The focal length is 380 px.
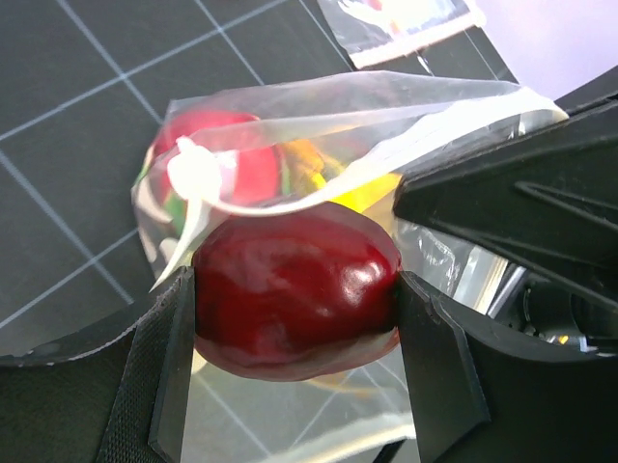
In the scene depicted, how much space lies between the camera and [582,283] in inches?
4.60

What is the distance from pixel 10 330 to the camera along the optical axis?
0.249m

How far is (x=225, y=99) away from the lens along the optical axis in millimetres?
341

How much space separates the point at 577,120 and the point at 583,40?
21.43 inches

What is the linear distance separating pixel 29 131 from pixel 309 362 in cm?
28.1

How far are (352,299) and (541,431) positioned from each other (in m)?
0.067

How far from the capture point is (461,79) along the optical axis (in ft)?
1.565

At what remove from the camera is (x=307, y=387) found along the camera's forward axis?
0.327m

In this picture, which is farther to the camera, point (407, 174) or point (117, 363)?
point (407, 174)

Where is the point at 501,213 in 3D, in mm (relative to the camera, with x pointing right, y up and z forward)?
(58, 6, 115)

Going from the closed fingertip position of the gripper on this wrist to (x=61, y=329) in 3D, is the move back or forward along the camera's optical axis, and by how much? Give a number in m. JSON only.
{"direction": "forward", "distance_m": 0.112}

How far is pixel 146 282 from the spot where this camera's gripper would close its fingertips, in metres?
0.187

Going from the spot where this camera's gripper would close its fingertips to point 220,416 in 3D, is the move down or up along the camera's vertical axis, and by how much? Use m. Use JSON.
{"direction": "down", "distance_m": 0.124}

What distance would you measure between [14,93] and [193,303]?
10.47 inches

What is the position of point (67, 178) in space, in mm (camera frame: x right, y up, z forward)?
(-181, 41, 280)

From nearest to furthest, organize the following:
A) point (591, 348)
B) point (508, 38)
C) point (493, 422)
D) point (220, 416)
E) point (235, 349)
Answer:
point (493, 422)
point (235, 349)
point (220, 416)
point (591, 348)
point (508, 38)

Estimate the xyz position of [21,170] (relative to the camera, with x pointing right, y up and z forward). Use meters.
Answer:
(-0.207, 0.045, 0.269)

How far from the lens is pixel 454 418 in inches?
3.50

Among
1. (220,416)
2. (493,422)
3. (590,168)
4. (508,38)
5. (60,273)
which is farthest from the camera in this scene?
(508,38)

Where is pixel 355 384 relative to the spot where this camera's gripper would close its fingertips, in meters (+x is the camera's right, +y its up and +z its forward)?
(0.045, -0.120, 0.198)

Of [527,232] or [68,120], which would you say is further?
[68,120]

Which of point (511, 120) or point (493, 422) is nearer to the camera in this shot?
point (493, 422)

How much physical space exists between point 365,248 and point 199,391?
22.5 cm

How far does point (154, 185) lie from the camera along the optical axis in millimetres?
290

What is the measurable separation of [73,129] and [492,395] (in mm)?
325

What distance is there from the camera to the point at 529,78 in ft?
1.822

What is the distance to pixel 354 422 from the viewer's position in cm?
33.9
